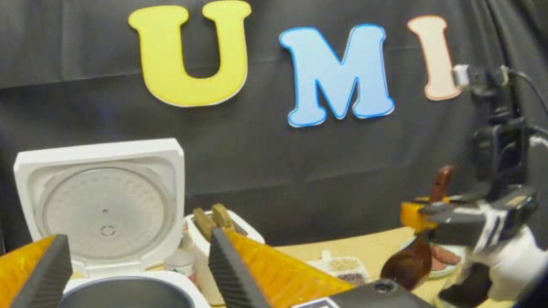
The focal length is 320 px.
> The surface at 350,207: more than 50 cm from the lens or not?
Yes.
> what depth is the surface at 341,179 at
A rough figure will do. Tell me briefly.
I'd estimate 101 cm.
> Can you see whether the surface at 126,211 or the surface at 390,19 is farther from the camera? Tell me briefly.
I think the surface at 390,19.
> Going by depth from the camera, is the surface at 68,118 the nearer one relative to the surface at 154,260?
No.
> Distance of the surface at 280,67 from the lens? A rough figure will do. Tell me briefly.
Depth: 91 cm.
> Calculate the distance from the surface at 341,179 to the surface at 280,67. A rough figure will do. Tell me briefly.
They're about 44 cm apart.
> Distance from the surface at 350,207 to the surface at 154,260? A rough figure will do. Tell me briefly.
Roughly 69 cm.
